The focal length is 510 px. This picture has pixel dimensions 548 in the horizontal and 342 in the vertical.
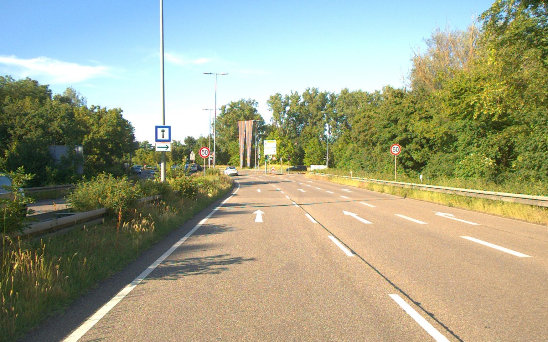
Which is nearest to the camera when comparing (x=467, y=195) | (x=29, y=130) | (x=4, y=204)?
(x=4, y=204)

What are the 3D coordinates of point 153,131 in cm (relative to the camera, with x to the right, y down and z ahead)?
(-449, -141, 1874)

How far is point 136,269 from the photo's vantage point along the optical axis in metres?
7.85

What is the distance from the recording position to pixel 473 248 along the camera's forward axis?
10.5 m

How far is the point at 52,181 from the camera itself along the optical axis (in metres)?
40.6

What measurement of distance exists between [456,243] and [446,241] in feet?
1.73

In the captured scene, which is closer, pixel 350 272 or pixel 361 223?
pixel 350 272

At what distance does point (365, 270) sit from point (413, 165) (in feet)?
132

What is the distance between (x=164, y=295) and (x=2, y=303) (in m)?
1.85

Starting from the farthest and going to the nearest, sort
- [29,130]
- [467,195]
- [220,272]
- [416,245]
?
[29,130], [467,195], [416,245], [220,272]

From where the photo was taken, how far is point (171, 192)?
16.9 meters

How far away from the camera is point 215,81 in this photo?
48554mm

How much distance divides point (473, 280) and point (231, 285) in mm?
3483

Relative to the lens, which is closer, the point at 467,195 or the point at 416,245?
the point at 416,245

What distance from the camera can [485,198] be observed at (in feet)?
64.7

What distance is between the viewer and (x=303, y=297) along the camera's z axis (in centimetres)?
622

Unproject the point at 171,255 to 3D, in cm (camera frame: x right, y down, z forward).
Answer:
(-186, 147, 917)

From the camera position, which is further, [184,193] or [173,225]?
[184,193]

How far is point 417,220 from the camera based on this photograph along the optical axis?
52.8ft

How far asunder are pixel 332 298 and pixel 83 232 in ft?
14.8

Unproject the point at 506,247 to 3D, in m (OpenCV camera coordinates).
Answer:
(4.81, 1.52, 10.51)

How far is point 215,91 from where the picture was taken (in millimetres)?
48509

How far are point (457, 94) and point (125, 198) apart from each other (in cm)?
2740
